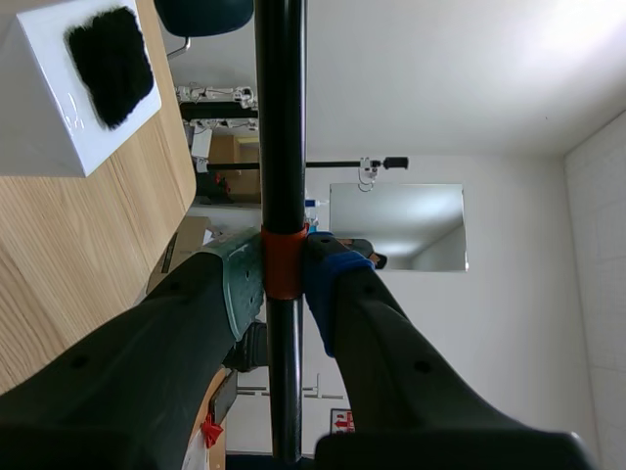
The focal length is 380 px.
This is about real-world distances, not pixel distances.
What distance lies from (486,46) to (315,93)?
2.793 ft

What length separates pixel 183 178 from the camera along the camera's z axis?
687 mm

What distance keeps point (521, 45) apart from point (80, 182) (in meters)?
1.82

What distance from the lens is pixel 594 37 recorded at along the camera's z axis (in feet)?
5.06

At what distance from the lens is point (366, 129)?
2447 mm

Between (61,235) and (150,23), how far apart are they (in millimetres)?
347

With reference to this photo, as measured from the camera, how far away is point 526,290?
2.62 m

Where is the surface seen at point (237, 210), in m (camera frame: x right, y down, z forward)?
(-0.534, -0.147, 2.495)

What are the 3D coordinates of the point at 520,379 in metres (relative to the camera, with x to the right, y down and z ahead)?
(1.354, 0.986, 2.545)

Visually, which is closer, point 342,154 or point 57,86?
point 57,86

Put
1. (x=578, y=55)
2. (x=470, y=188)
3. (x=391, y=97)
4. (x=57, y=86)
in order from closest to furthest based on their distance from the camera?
(x=57, y=86) → (x=578, y=55) → (x=391, y=97) → (x=470, y=188)

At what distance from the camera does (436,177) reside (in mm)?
2770

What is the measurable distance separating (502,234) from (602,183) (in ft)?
2.15

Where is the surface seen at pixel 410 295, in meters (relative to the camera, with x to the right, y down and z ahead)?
(0.638, 0.438, 2.689)

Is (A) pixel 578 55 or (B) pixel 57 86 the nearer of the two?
(B) pixel 57 86

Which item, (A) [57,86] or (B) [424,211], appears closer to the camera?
(A) [57,86]

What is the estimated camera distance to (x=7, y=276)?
311 mm

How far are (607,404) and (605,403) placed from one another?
20 mm

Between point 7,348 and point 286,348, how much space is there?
1.013 feet

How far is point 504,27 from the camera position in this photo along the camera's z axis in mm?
1522

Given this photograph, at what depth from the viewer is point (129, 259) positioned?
0.50 m

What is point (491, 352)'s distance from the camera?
2586mm

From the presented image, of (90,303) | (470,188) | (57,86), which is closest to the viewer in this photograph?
(57,86)
